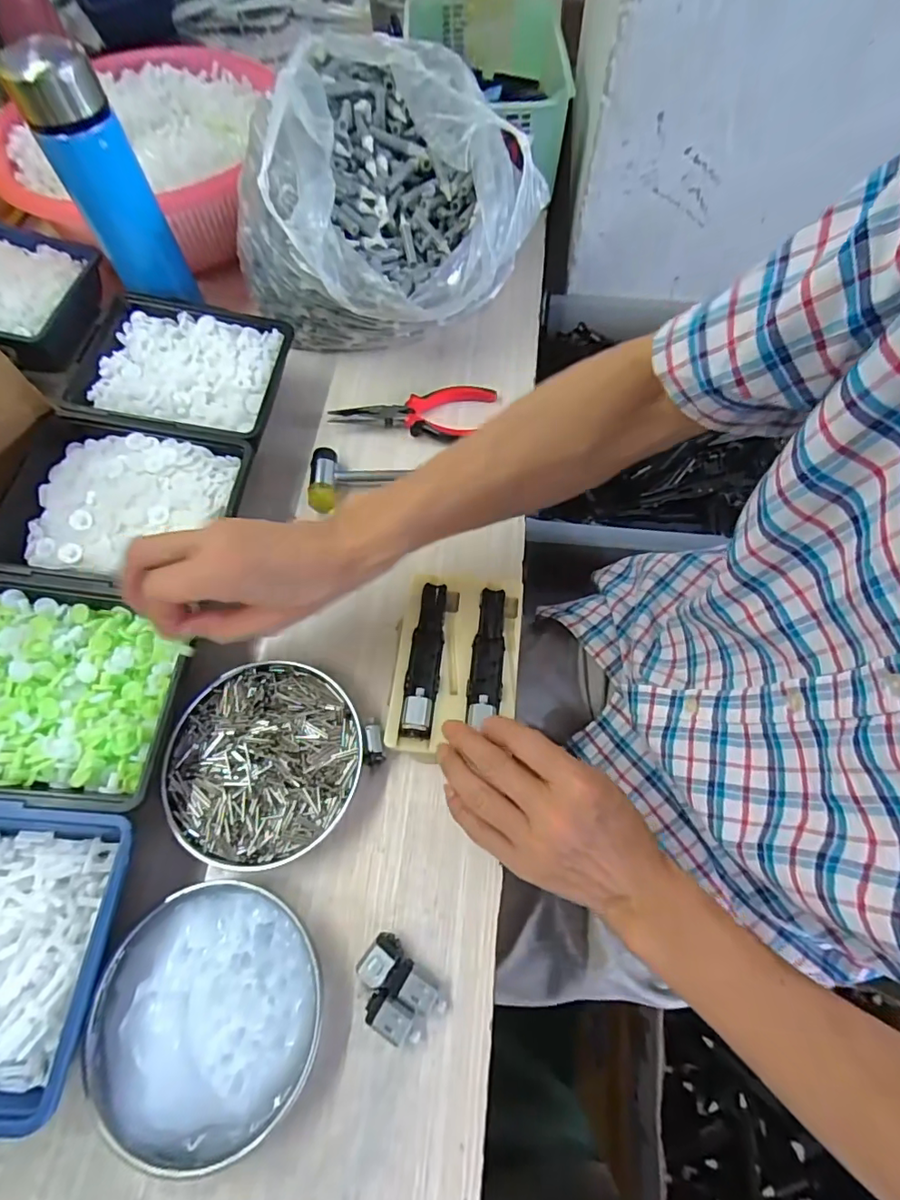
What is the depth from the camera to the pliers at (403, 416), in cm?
49.7
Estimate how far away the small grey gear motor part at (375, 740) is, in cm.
36.5
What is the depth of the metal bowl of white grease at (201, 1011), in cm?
30.2
